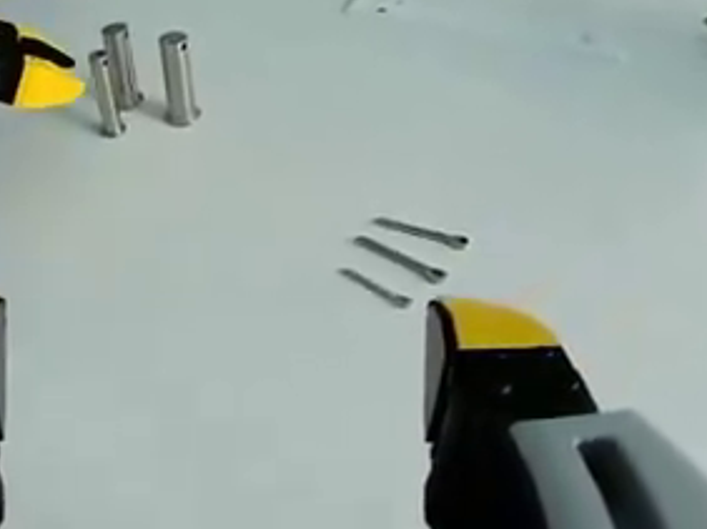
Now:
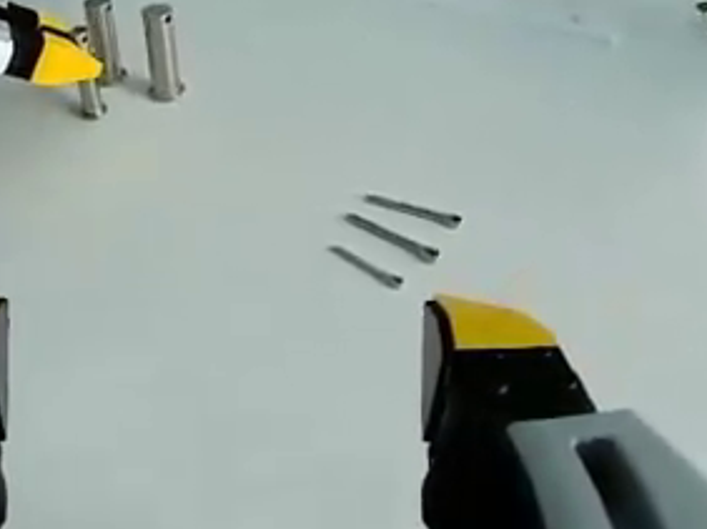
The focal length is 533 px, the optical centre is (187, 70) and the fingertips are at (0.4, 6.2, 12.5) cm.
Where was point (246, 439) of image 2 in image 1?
[253, 450]
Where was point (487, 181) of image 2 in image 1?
[495, 201]
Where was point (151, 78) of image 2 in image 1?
[168, 103]
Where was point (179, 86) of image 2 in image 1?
[195, 111]
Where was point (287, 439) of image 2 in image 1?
[293, 450]
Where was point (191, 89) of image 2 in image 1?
[207, 114]
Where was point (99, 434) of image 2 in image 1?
[104, 444]
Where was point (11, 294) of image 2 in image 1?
[10, 297]
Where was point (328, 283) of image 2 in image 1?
[337, 303]
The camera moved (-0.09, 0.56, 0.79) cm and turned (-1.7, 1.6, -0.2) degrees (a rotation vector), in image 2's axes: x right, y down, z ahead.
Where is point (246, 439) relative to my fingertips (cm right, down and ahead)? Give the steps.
Match in image 1: (253, 450)
Lens distortion: too large to triangulate
Estimated depth ≈ 16.2 cm
Right of the camera ≈ 2.2 cm
Down from the camera ≈ 13.7 cm
Offset = (right, down, depth) - fingertips = (2.2, 13.7, 16.2) - (0.4, 6.2, 12.5) = (1.8, 7.5, 3.7) cm
Would closing now pinch that exact spot? no
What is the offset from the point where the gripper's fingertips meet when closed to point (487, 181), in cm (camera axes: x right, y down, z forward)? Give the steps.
Match in image 1: (495, 201)
Lens distortion: too large to triangulate
Estimated depth ≈ 26.6 cm
Right of the camera ≈ 17.2 cm
Down from the camera ≈ 6.4 cm
Offset = (right, down, depth) - fingertips = (17.2, 6.4, 26.6) - (0.4, 6.2, 12.5) = (16.8, 0.2, 14.1) cm
Would closing now pinch that exact spot? no
